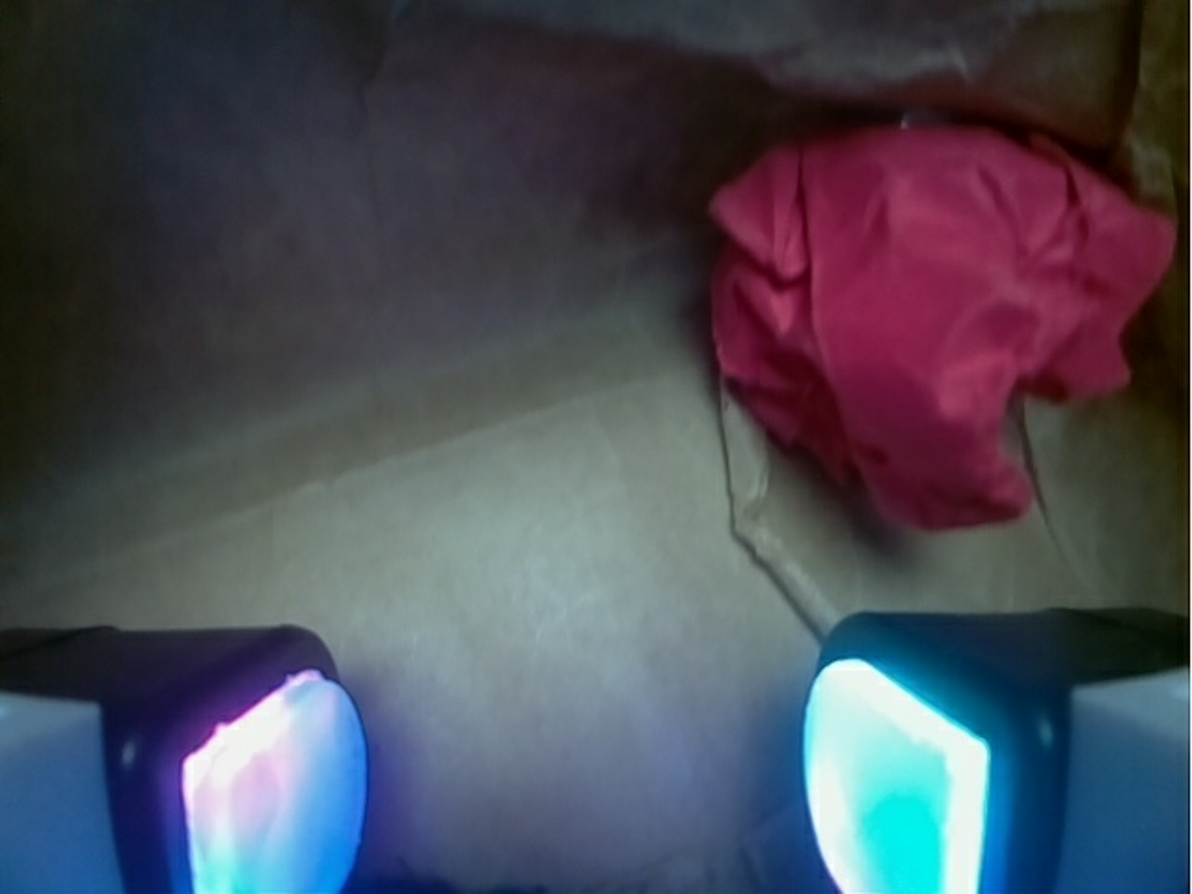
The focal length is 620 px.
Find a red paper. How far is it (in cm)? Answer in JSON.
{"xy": [917, 278], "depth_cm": 6.0}
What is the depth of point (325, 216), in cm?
8.0
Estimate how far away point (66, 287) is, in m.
0.069
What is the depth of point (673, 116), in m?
0.084
